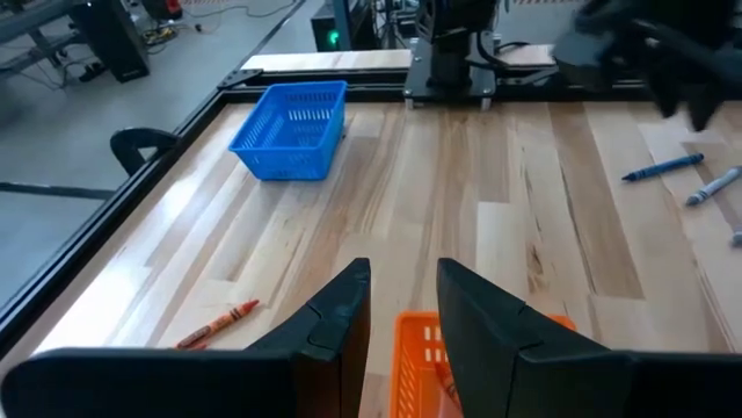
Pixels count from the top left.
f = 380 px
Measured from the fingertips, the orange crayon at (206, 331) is 10.7 in away.
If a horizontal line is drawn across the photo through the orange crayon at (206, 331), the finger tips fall above it.
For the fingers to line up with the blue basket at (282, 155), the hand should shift 4.4 in to the left.
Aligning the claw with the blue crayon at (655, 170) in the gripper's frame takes 11.2 in to the right and 1.4 in down.
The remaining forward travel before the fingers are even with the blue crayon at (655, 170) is 11.2 in.
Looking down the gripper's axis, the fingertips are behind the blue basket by 12.5 in.
